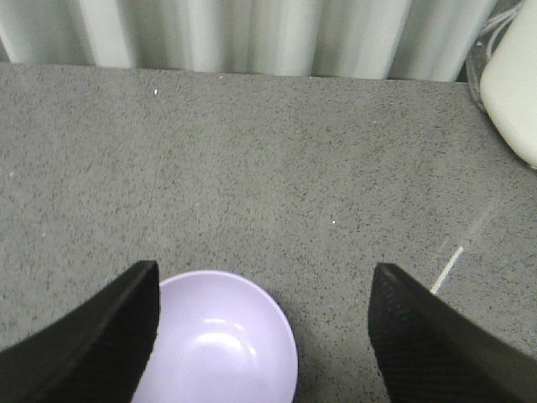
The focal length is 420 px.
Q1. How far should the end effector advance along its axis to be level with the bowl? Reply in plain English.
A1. Still 17.0 centimeters.

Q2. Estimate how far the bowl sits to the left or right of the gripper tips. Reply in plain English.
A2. That's 3.4 centimeters left.

